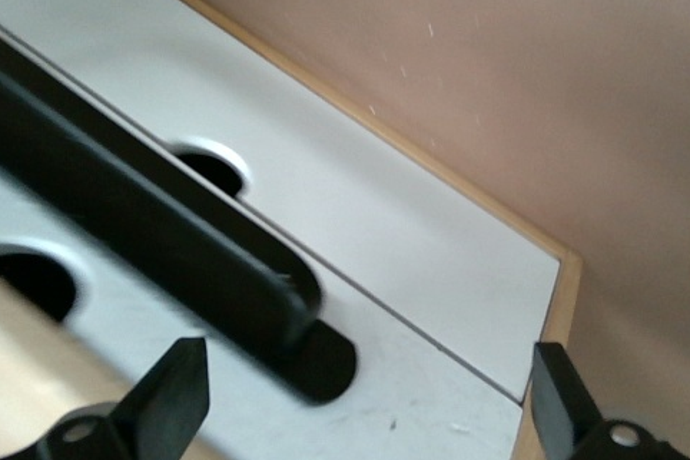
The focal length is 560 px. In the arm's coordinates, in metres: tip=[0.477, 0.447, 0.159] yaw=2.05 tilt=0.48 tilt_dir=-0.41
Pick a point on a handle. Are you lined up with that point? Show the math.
Handle: pixel (138, 221)
Going straight down, the gripper lands at: (499, 151)
Error right in the image ≈ -0.107 m
Error up in the image ≈ 0.013 m, after correcting for the viewing angle (in raw pixels, the point is below the landing spot)
Image right, in the arm's axes = (cos(yaw), sin(yaw)) = (cos(2.05), sin(2.05)) = (-0.461, 0.887)
Image up, in the arm's axes = (-sin(yaw), cos(yaw)) = (-0.887, -0.461)
Move = error right · image right + error up · image up = -0.107 · (-0.461, 0.887) + 0.013 · (-0.887, -0.461) = (0.038, -0.101) m
Target = tip + move = (0.477, 0.447) + (0.038, -0.101) = (0.515, 0.346) m
Distance to move = √(0.038² + (-0.101)²) = 0.108 m
Lined up (within 0.02 m)? 0.108 ≥ 0.02, so no
